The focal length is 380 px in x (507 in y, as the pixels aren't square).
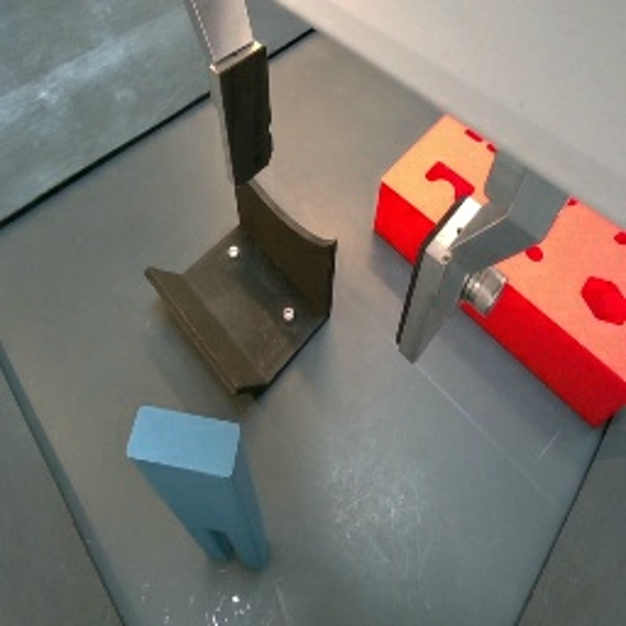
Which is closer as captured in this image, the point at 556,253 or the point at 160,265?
the point at 556,253

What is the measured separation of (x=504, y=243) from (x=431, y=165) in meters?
0.289

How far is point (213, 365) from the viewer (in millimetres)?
282

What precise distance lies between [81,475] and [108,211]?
0.211 m

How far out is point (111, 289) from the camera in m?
0.354

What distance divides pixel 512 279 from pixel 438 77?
259 mm

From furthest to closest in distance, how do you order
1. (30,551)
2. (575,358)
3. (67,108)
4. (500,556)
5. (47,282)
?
1. (67,108)
2. (47,282)
3. (575,358)
4. (500,556)
5. (30,551)

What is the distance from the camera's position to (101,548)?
0.259m

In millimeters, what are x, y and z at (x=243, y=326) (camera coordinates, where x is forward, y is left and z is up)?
(330, 54, -9)

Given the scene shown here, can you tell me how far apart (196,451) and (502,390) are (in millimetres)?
268

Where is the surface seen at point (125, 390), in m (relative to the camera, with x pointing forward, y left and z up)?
(0.311, 0.147, -0.047)

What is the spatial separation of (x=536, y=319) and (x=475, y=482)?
0.106 meters

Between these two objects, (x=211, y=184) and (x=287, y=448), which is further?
(x=211, y=184)

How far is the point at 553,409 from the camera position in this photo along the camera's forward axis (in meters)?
0.306

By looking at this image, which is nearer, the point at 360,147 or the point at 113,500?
the point at 113,500

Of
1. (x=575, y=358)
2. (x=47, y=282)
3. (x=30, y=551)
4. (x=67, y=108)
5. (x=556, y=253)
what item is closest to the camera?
(x=30, y=551)

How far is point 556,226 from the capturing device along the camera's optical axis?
1.070ft

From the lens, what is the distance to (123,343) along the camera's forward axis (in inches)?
12.96

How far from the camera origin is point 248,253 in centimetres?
36.5

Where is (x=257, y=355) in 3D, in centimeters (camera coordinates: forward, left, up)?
(31.8, 4.0, -2.7)

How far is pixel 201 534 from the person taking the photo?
8.07 inches

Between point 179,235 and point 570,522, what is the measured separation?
0.373m

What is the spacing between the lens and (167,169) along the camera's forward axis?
0.426 meters
